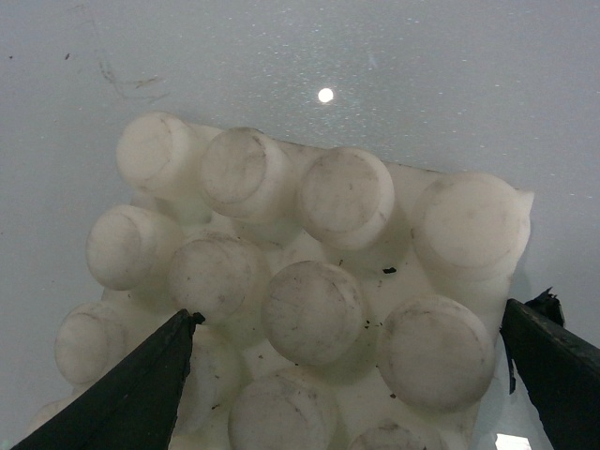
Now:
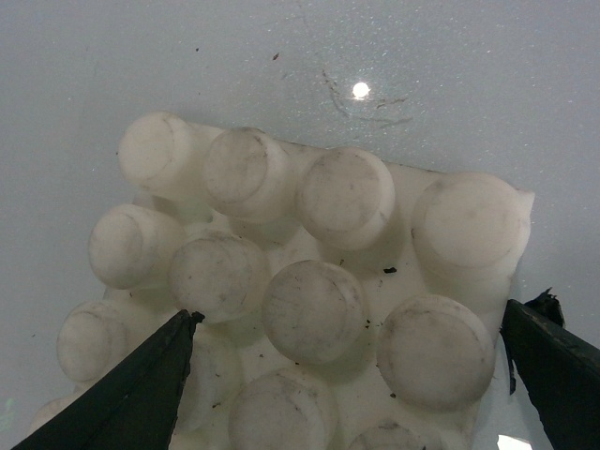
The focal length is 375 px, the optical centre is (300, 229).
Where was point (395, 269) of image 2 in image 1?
moved
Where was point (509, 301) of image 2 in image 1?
on the gripper
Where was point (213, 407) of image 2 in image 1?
moved
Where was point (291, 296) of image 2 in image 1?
moved
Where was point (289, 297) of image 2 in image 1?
moved
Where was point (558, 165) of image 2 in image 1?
[270, 115]
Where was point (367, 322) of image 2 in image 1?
moved
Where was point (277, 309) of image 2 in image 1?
moved
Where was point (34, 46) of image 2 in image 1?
out of view
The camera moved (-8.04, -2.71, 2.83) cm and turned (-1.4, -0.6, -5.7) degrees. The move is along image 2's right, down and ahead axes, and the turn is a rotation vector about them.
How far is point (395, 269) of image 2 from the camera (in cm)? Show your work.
In image 1: it moved, so can't triangulate
Estimated depth: about 10.1 cm
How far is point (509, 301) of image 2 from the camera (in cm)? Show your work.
In image 1: it moves with the camera, so can't triangulate
Estimated depth: about 9.7 cm
